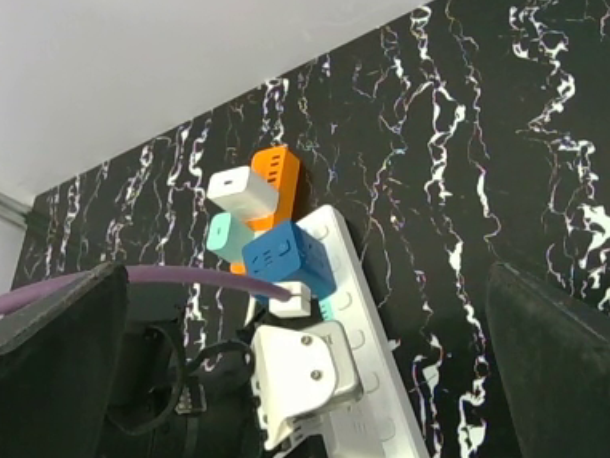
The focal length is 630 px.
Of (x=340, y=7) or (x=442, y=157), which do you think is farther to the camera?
(x=340, y=7)

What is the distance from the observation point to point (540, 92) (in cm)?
60.0

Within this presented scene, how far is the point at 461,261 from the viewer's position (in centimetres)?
57.0

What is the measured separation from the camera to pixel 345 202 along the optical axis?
0.680 metres

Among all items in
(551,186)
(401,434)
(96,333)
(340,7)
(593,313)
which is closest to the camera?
(593,313)

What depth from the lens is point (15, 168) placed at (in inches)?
39.99

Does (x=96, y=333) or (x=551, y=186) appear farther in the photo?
(x=551, y=186)

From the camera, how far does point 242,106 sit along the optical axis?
2.833 ft

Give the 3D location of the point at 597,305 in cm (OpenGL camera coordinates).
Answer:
(22.8, -5.9, -48.6)

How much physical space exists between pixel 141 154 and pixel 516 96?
0.570 meters

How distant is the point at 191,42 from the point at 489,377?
0.545m

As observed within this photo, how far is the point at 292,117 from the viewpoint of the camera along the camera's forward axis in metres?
0.792

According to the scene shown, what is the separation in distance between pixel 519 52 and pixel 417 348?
1.056ft

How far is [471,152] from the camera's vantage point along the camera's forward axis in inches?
24.19

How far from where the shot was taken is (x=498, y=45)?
65.6 centimetres

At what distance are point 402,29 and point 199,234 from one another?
357 mm

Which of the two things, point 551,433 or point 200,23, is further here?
point 200,23

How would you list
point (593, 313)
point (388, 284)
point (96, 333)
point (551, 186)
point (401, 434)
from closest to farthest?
point (593, 313) → point (96, 333) → point (401, 434) → point (551, 186) → point (388, 284)

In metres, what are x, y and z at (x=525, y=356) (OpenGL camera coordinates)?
(0.043, -0.025, -0.123)

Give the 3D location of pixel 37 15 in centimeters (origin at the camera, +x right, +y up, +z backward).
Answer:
(-32.6, 26.0, -75.1)

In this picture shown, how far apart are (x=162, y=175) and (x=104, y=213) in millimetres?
116

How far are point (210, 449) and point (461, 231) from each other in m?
0.319

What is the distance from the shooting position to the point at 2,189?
1.067 meters
